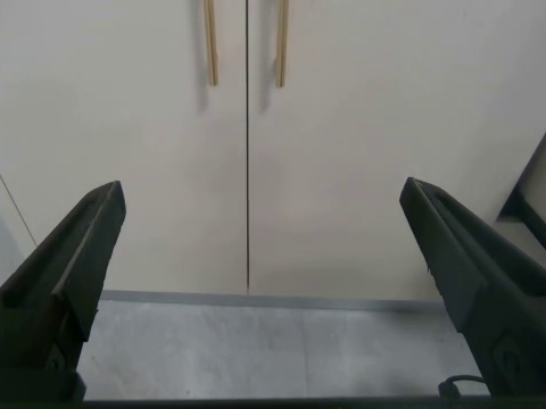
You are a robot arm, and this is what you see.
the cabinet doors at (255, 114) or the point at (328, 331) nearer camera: the cabinet doors at (255, 114)
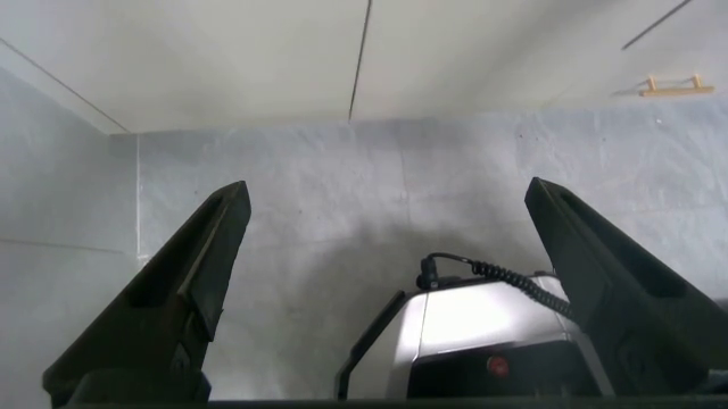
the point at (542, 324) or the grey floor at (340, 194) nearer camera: the point at (542, 324)
